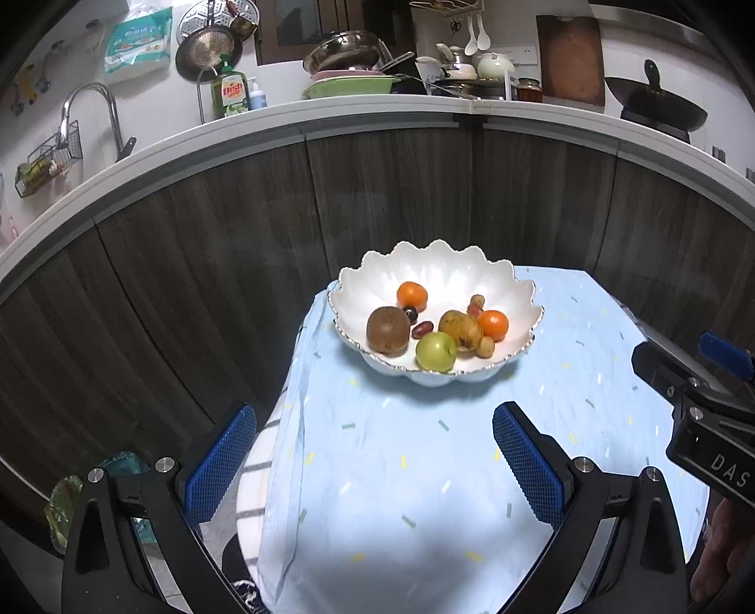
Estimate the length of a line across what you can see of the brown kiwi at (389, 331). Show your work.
True span ≈ 5.3 cm
Endpoints: (365, 330), (409, 332)
Span in the image = √((409 − 365)² + (332 − 330)²) = 44 px
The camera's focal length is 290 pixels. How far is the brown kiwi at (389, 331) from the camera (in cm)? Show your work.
Distance from the camera = focal length × true span / span in the image = 290 × 5.3 / 44 = 34.9 cm
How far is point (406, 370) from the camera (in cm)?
28.2
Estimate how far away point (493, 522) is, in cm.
19.9
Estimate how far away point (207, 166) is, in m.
0.359
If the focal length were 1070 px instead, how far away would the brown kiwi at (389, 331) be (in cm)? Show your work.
Distance from the camera = focal length × true span / span in the image = 1070 × 5.3 / 44 = 128.9 cm
